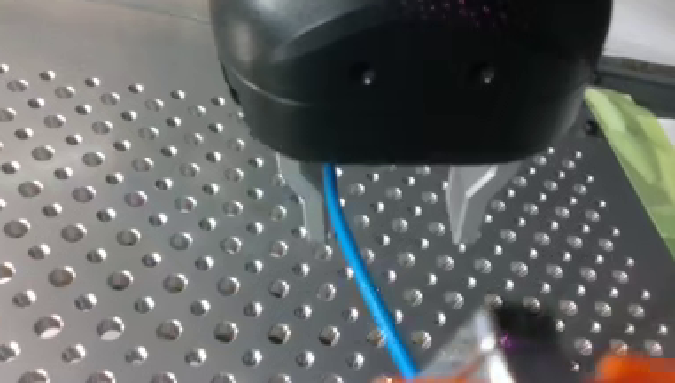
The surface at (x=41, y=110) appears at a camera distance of 9.8 inches.
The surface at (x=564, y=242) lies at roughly 11.1 inches from the camera.
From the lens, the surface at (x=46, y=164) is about 9.1 inches away.
